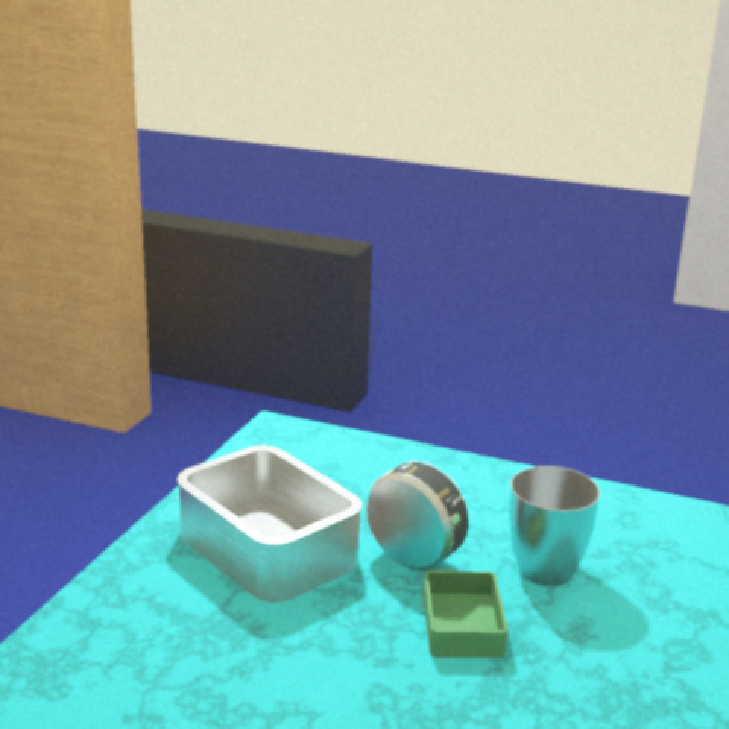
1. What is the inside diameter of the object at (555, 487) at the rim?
7 centimetres.
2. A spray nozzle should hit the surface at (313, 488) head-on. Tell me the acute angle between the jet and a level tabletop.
1 degree.
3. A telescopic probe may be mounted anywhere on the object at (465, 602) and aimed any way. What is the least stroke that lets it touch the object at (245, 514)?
7 centimetres.
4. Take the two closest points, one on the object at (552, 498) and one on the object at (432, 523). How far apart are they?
3 centimetres.
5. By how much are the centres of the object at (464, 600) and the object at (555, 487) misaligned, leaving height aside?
11 centimetres.
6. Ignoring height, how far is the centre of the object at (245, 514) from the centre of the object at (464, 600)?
19 centimetres.
